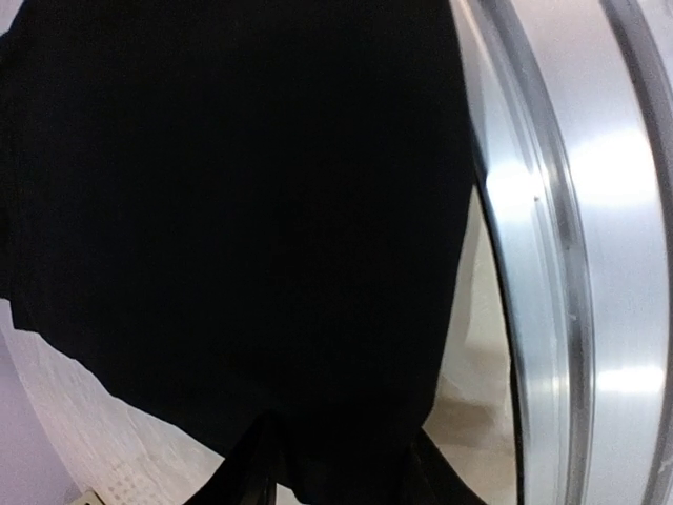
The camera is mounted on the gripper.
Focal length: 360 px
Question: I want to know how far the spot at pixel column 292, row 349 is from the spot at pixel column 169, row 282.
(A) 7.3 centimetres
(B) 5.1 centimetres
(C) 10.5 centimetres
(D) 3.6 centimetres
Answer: B

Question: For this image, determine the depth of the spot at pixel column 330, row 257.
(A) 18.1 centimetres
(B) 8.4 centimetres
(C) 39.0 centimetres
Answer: B

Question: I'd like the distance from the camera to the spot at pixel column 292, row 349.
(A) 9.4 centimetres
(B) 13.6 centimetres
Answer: A

